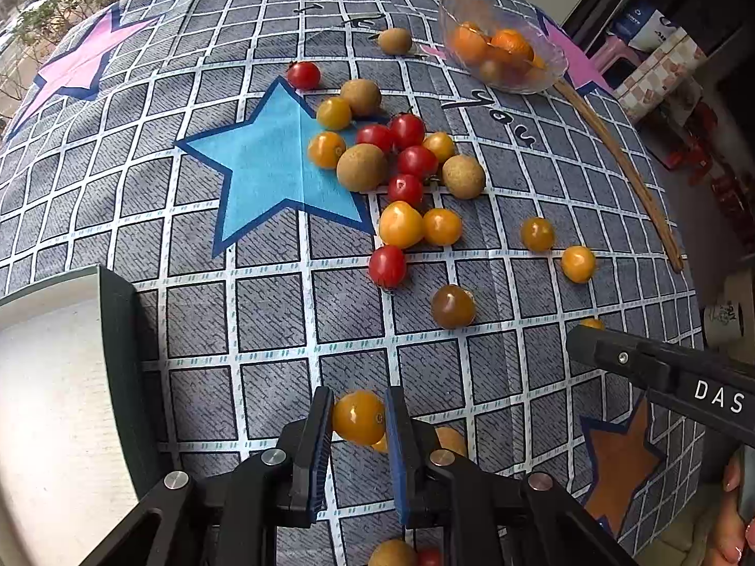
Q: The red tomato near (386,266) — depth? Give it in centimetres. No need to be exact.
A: 15
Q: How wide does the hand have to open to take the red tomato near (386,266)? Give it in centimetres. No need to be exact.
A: 2
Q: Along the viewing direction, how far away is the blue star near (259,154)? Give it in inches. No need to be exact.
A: 7
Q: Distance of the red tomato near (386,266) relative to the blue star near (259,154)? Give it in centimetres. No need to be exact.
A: 11
